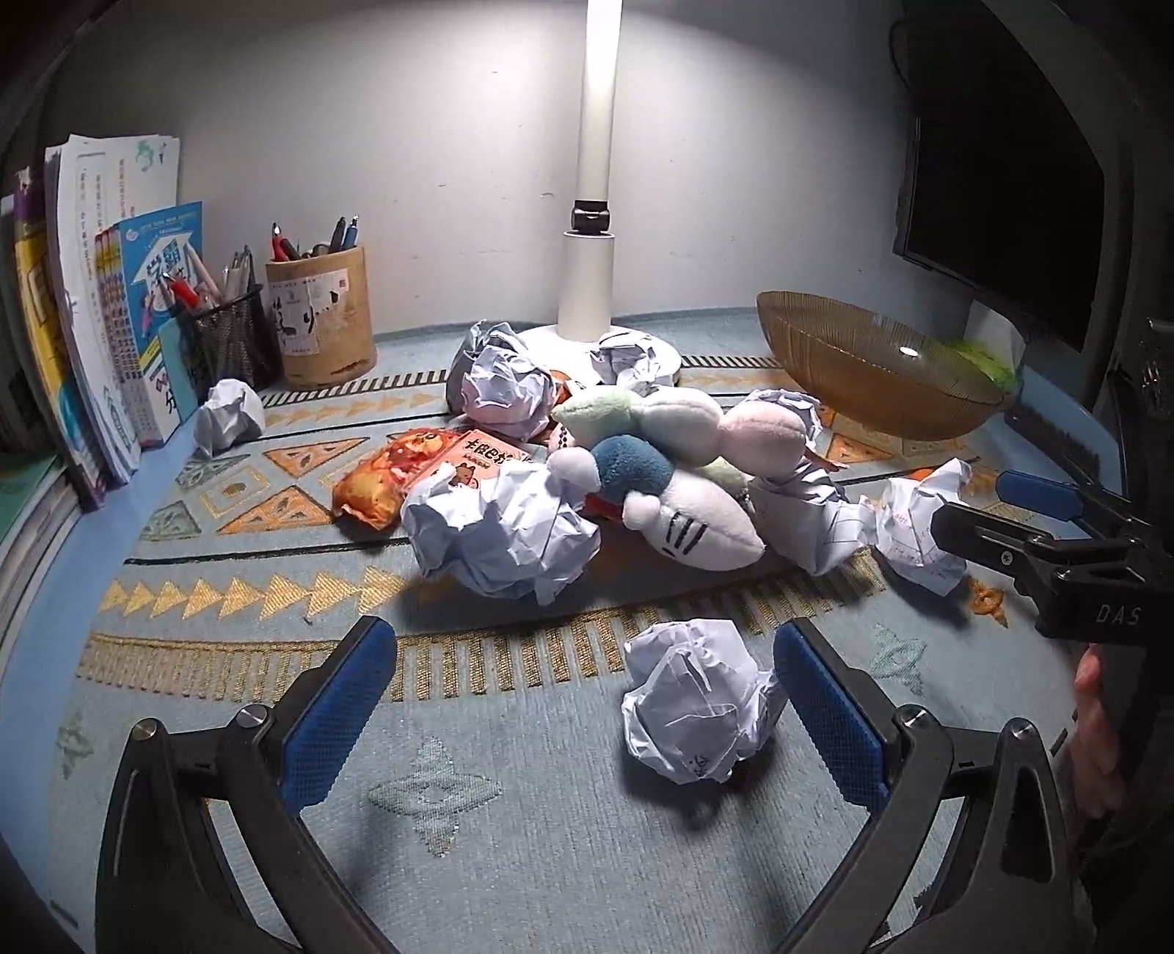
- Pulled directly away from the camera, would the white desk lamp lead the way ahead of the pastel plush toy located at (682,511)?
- Yes.
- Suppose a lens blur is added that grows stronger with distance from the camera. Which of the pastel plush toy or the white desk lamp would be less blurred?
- The pastel plush toy.
